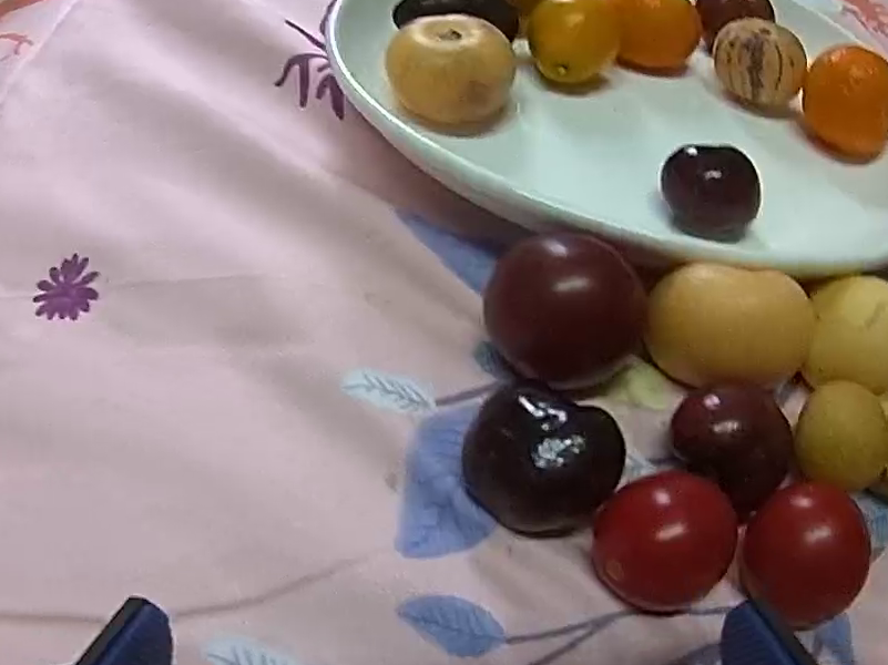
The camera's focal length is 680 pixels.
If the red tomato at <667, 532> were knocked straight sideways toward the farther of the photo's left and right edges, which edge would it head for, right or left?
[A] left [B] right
[A] left

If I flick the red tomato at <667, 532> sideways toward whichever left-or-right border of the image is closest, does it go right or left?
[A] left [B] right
[B] right

